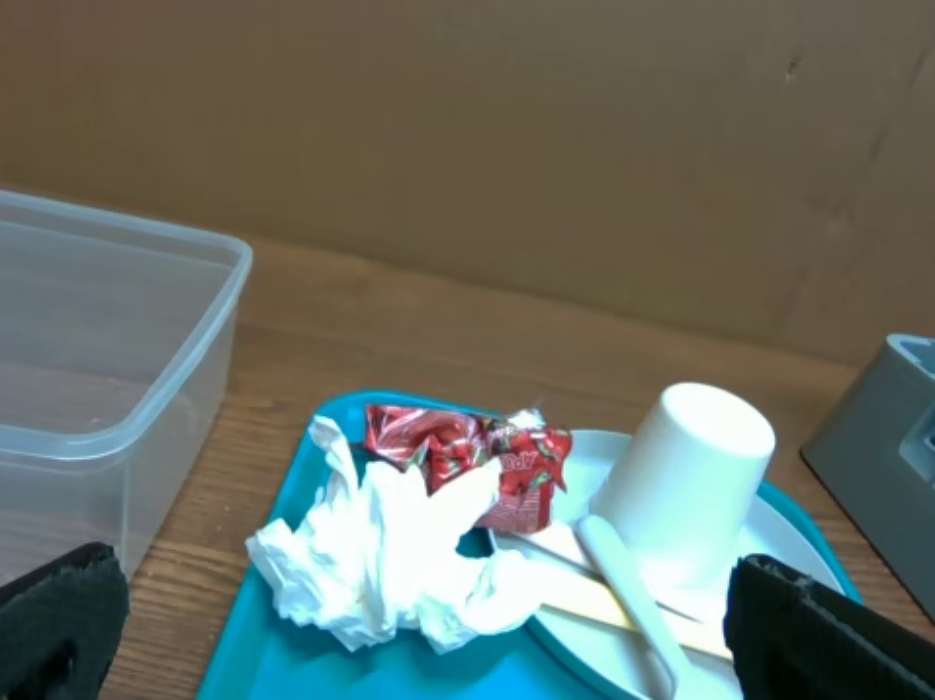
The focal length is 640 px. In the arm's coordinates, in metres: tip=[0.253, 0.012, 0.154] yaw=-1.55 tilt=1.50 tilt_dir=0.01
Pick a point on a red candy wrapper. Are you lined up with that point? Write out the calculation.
Red candy wrapper: pixel (446, 440)
Spot straight below the gripper: below the image
Gap right in the image ≈ 0.038 m
Gap up in the image ≈ 0.203 m
Image right, in the arm's axes = (cos(yaw), sin(yaw)) = (cos(-1.55), sin(-1.55)) = (0.021, -1.000)
Image up, in the arm's axes = (-sin(yaw), cos(yaw)) = (1.000, 0.021)
Move = gap right × image right + gap up × image up = 0.038 × (0.021, -1.000) + 0.203 × (1.000, 0.021) = (0.204, -0.034) m
New position = tip + move = (0.253, 0.012) + (0.204, -0.034) = (0.457, -0.022) m
Length of the move = √(0.204² + (-0.034)²) = 0.207 m
Lined up (within 0.02 m)? 0.207 ≥ 0.02, so no
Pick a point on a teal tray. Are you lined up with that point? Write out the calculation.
Teal tray: pixel (280, 663)
Spot straight below the gripper: below the image
Gap right in the image ≈ -0.023 m
Gap up in the image ≈ 0.091 m
Image right, in the arm's axes = (cos(yaw), sin(yaw)) = (cos(-1.55), sin(-1.55)) = (0.021, -1.000)
Image up, in the arm's axes = (-sin(yaw), cos(yaw)) = (1.000, 0.021)
Move = gap right × image right + gap up × image up = -0.023 × (0.021, -1.000) + 0.091 × (1.000, 0.021) = (0.091, 0.025) m
New position = tip + move = (0.253, 0.012) + (0.091, 0.025) = (0.344, 0.037) m
Length of the move = √(0.091² + 0.025²) = 0.094 m
Lined up (within 0.02 m)? 0.094 ≥ 0.02, so no
